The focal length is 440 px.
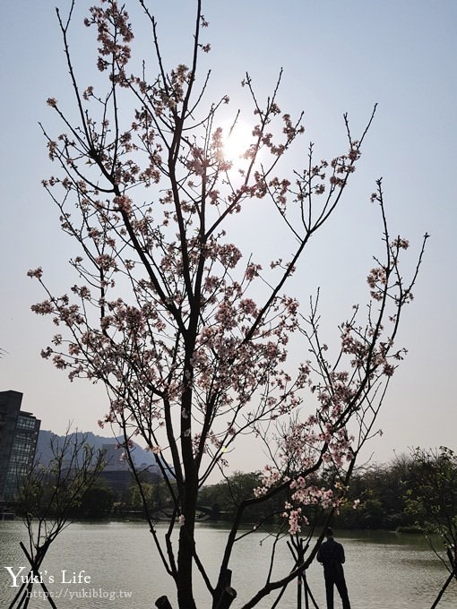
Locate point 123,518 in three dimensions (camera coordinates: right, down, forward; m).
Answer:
(-15.12, 30.69, 63.25)

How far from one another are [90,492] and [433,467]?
59.9 m

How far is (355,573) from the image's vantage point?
16.8m

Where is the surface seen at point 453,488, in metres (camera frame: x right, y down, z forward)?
(4.37, 3.57, 8.55)

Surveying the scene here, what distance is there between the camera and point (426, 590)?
13586 mm

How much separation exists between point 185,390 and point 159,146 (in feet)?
8.53

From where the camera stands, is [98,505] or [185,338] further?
[98,505]

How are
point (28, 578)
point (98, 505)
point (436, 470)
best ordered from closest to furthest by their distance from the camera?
point (28, 578) < point (436, 470) < point (98, 505)

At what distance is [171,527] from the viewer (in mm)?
3164

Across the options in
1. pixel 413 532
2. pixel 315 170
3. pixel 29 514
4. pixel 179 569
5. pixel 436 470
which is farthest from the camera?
pixel 413 532

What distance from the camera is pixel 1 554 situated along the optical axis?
19.6 meters

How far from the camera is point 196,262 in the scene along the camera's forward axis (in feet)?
14.9

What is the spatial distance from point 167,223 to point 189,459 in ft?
10.5

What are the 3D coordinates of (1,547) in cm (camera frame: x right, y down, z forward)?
(-1139, 1219, 2208)

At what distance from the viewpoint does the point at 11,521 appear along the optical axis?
5253 cm

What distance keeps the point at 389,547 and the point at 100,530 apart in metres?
23.5

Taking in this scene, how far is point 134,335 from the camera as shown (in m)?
3.88

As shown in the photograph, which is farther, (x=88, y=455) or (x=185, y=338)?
(x=88, y=455)

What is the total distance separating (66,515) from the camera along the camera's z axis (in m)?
6.83

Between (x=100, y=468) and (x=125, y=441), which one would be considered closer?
(x=125, y=441)

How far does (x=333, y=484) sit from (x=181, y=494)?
6.02 ft

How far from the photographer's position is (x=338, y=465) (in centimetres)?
412

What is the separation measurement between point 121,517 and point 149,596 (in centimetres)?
5917
